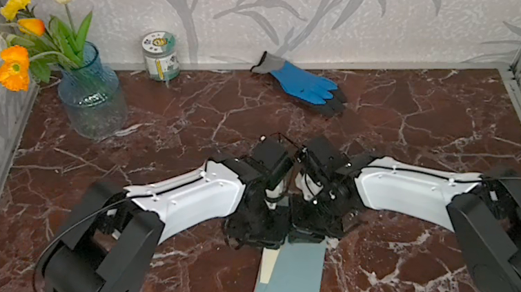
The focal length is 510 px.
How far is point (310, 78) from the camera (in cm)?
119.1
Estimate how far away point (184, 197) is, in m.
0.581
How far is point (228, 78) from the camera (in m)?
1.220
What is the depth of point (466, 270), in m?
0.559
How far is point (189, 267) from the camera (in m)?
0.916
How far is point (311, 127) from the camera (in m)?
1.125
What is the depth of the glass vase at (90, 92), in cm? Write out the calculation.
Actual size ≈ 11.7 cm
Edge pixels: (61, 101), (119, 84)
Size in the image = √((119 − 61)² + (101 − 84)²) = 60 px
Depth = focal length × actual size / size in the image = 510 × 11.7 / 60 = 99.5 cm
